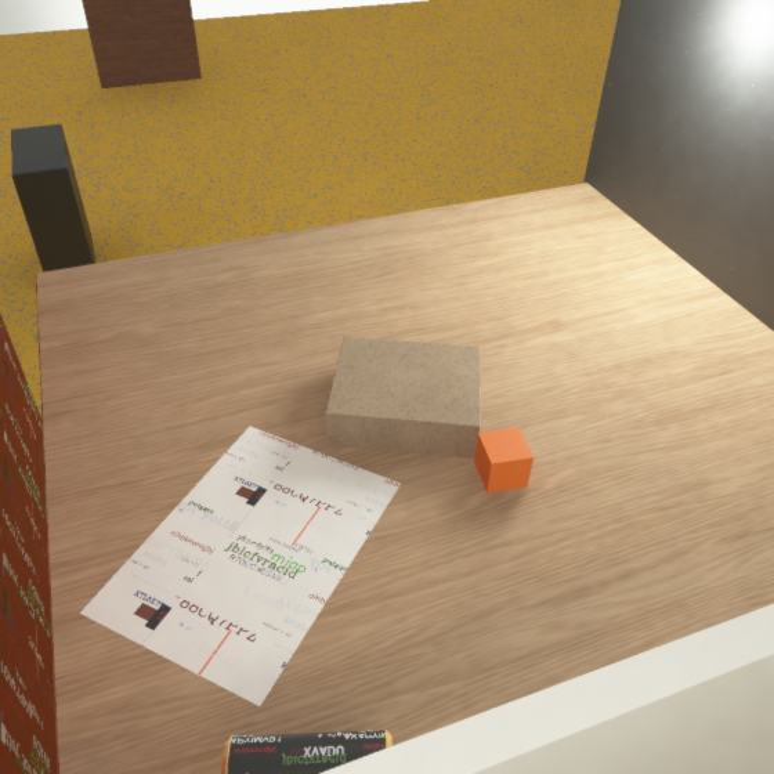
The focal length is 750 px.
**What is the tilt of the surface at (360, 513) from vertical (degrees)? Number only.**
90

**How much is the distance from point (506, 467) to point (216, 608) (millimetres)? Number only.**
345

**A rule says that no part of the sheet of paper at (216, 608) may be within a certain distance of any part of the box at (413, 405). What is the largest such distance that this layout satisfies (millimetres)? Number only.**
14

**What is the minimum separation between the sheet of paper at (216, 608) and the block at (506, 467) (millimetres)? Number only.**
94

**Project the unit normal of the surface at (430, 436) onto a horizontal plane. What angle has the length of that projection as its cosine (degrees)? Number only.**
0

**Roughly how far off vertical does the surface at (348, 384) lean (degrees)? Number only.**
90

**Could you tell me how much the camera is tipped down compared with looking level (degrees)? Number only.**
41

